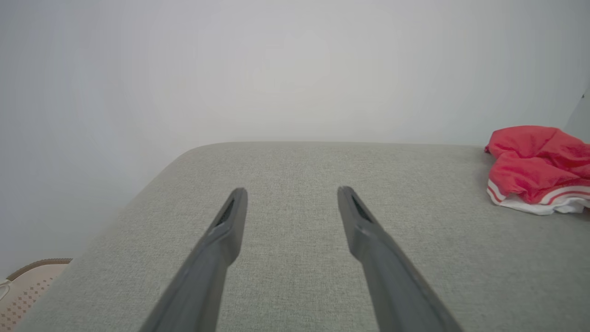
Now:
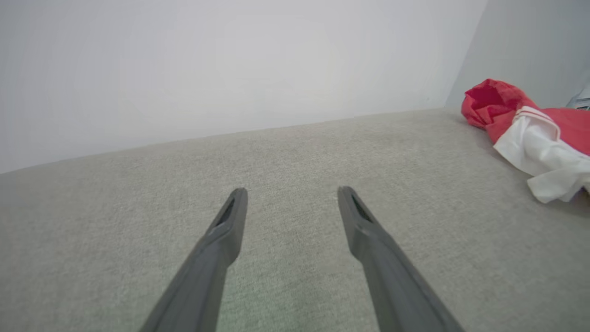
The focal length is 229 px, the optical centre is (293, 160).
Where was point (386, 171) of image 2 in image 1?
[453, 175]
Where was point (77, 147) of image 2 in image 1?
[253, 138]
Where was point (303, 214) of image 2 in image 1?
[394, 183]
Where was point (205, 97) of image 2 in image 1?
[332, 118]
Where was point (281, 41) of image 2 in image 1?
[392, 85]
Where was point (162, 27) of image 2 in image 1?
[318, 75]
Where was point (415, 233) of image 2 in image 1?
[461, 203]
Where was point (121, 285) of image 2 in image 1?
[307, 189]
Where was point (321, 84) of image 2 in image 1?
[419, 118]
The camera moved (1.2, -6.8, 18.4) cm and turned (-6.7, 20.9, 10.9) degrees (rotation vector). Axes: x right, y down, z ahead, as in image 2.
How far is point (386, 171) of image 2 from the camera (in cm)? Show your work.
Same point in image 1: (453, 175)
Lens distortion: small
With the camera's turn undone = (453, 175) rotated by (6.7, -20.9, -10.9) degrees = (349, 129)
Parallax in y = 129 − 171 = -42 px
Pixels from centre = 129 − 160 = -31 px
Depth = (focal length × move down − pixels from centre × move ahead) ÷ parallax = (229 × (-6.8) − (-31) × 18.4) ÷ (-42) = (-1557.2 − (-570.4)) ÷ (-42) = -986.8 ÷ (-42) = 23.5 cm
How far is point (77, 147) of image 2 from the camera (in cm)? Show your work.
Same point in image 1: (253, 138)
Lens distortion: too large to triangulate
Depth ≈ 37.0 cm
